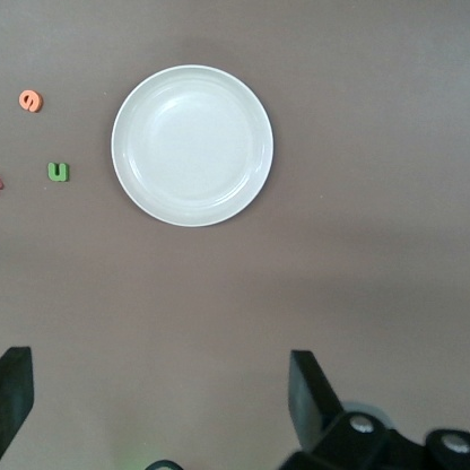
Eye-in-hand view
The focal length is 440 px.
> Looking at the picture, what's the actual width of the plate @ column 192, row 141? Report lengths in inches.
7.8 inches
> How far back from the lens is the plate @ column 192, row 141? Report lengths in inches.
21.9 inches
